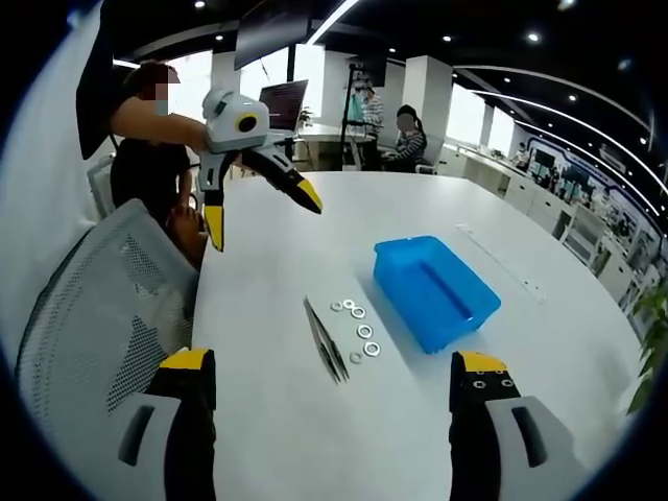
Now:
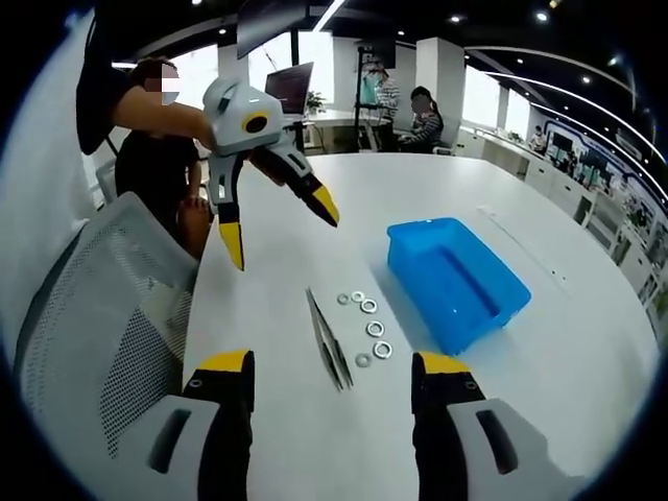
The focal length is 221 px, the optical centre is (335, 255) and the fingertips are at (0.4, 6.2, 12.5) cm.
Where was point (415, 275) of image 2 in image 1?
[399, 285]
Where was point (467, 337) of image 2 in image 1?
[443, 338]
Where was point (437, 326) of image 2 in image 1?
[418, 329]
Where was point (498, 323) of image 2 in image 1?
[471, 326]
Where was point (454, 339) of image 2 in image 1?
[433, 340]
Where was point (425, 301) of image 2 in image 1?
[407, 307]
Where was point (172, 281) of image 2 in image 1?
[174, 289]
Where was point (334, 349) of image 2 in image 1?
[331, 349]
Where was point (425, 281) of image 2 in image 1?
[407, 290]
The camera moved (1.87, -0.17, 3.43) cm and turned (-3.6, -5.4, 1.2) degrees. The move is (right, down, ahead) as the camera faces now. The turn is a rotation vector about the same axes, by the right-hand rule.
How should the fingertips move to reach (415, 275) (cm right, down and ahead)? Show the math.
Match in image 1: (399, 285)
Lens distortion: small
Corrected for the turn = (399, 285) rotated by (3.6, 5.4, -1.2) degrees = (422, 270)
Disparity in x = 422 - 415 = 7 px, too small to triangulate
Depth ≈ 22.4 cm
Right of the camera ≈ 8.6 cm
Down from the camera ≈ 2.1 cm
From the fingertips = (right, down, depth) - fingertips = (8.6, 2.1, 22.4) - (0.4, 6.2, 12.5) = (8.2, -4.1, 9.9) cm
Between the fingers? no
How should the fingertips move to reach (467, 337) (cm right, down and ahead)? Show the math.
Match in image 1: (443, 338)
Lens distortion: too large to triangulate
Depth ≈ 15.2 cm
Right of the camera ≈ 11.1 cm
Down from the camera ≈ 7.0 cm
From the fingertips = (right, down, depth) - fingertips = (11.1, 7.0, 15.2) - (0.4, 6.2, 12.5) = (10.7, 0.8, 2.7) cm
Between the fingers? no
